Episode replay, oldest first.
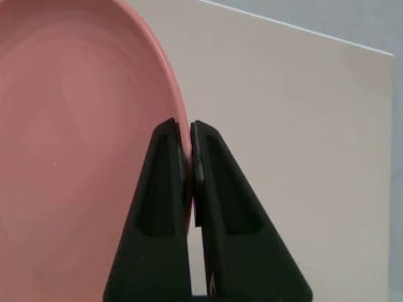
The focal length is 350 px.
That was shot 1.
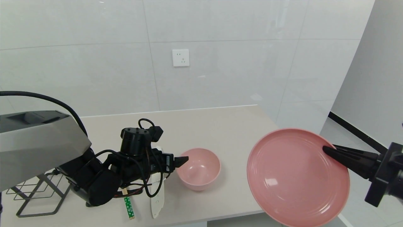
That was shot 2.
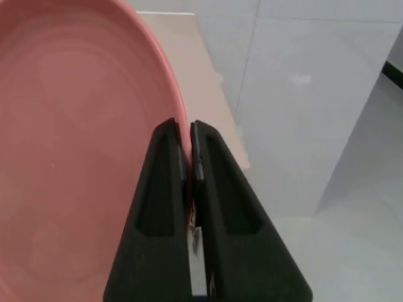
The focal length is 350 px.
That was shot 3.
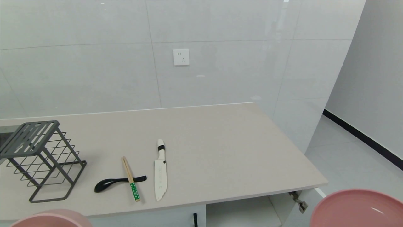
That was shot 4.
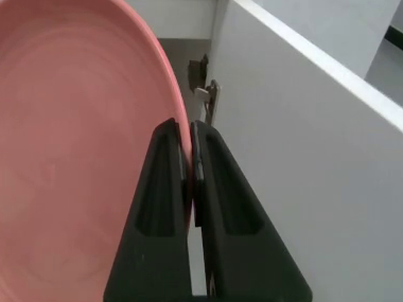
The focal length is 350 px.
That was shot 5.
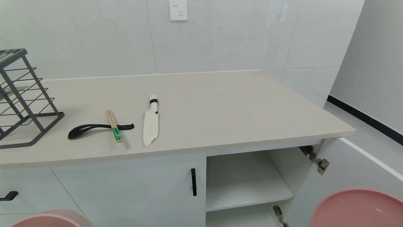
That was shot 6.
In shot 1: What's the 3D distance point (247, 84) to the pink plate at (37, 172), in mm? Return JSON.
{"answer_mm": 446}
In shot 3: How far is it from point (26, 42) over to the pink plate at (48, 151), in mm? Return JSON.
{"answer_mm": 54}
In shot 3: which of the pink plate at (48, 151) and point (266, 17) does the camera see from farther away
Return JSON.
{"answer": "point (266, 17)"}
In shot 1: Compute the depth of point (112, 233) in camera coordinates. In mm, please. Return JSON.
{"answer_mm": 152}
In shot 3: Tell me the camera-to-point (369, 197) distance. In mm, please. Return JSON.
{"answer_mm": 1425}
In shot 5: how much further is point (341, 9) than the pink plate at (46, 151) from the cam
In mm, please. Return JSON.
{"answer_mm": 821}
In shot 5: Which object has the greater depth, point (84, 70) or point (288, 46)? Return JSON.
{"answer": "point (288, 46)"}
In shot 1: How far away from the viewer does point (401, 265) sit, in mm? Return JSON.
{"answer_mm": 1210}
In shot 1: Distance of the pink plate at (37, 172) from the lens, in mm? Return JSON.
{"answer_mm": 166}
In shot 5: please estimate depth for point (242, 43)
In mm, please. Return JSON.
{"answer_mm": 309}
